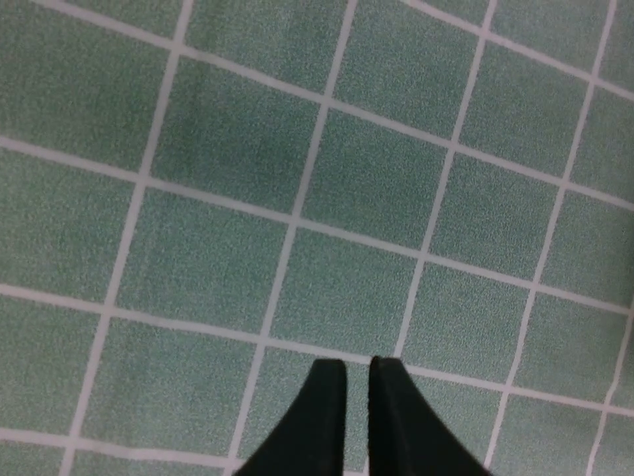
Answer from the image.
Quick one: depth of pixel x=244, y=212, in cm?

18.3 centimeters

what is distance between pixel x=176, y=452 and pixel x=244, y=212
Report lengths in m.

0.076 meters

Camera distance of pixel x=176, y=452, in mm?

182 millimeters

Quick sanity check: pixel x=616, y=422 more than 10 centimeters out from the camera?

yes

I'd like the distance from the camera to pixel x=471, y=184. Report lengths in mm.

205 millimeters

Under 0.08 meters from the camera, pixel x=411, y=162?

no

